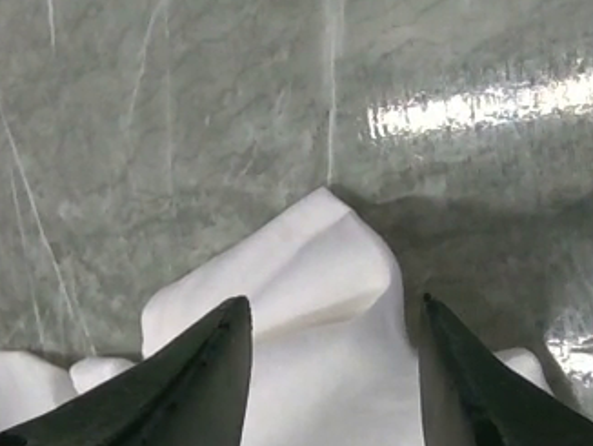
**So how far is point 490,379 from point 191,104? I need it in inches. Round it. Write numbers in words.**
Seven inches

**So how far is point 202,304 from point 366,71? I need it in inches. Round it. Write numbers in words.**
Four inches

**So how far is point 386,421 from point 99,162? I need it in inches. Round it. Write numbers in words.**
Six inches

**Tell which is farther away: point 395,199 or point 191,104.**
Point 191,104

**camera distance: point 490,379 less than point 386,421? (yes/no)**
Yes

